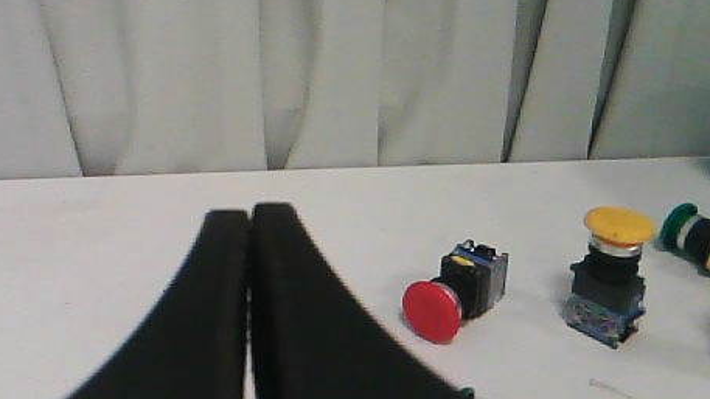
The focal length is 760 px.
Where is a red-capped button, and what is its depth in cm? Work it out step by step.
Position in the image: (431, 308)
Edges: (431, 283), (431, 340)
Span in pixels = 340 - 283 = 57 px
Real span ≈ 3.7 cm
Depth = focal length * real span / span in pixels = 760 * 3.7 / 57 = 49.3 cm
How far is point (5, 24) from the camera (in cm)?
62.4
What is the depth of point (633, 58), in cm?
67.9
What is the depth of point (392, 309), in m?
0.514
